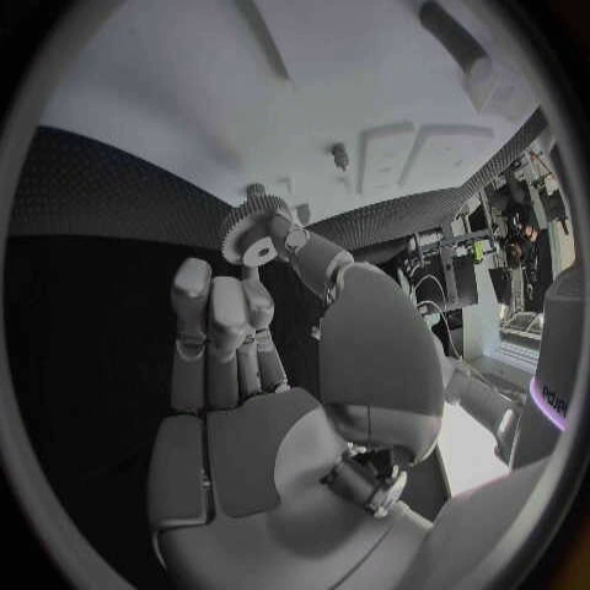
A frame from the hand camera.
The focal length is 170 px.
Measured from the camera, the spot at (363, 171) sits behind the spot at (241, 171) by 2.1 cm.
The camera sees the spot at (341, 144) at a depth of 12.7 cm.
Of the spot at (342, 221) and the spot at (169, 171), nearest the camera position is the spot at (169, 171).
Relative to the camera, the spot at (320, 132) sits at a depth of 11.3 cm.
